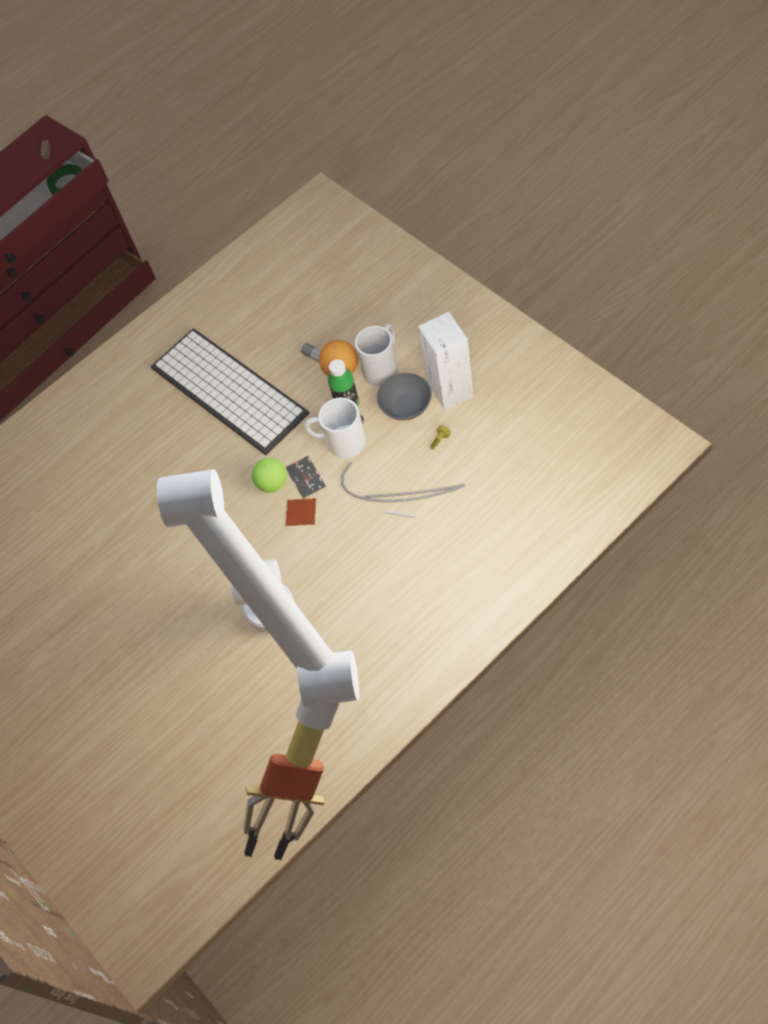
Report the depth value at the tile at pixel (x=300, y=512).
A) 3.49 m
B) 2.29 m
B

Is the spot at (x=383, y=935) nearer to the camera than the spot at (x=338, y=716), or the other way round?
A) the spot at (x=383, y=935)
B) the spot at (x=338, y=716)
B

What depth would a depth sensor at the camera report for the mug at pixel (x=377, y=353)?
A) 2.43 m
B) 0.62 m
C) 1.23 m
A

How far into the scene is the box at pixel (x=446, y=360), counting from the camera?
A) 2.23 m
B) 0.47 m
C) 0.22 m
D) 1.02 m
A

Is the spot at (x=586, y=417) or the spot at (x=514, y=809) the nearer one?
A) the spot at (x=586, y=417)
B) the spot at (x=514, y=809)
A

